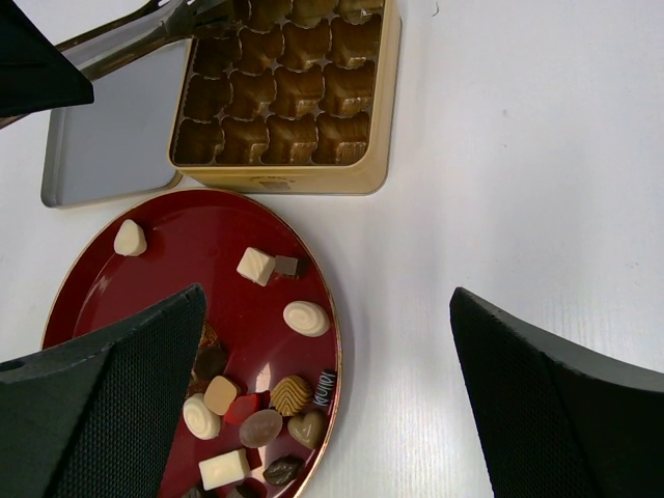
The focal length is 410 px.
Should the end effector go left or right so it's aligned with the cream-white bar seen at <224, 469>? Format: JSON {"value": "left"}
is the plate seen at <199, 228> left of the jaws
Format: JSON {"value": true}
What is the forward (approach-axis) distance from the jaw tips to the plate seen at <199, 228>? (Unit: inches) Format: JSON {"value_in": 7.1}
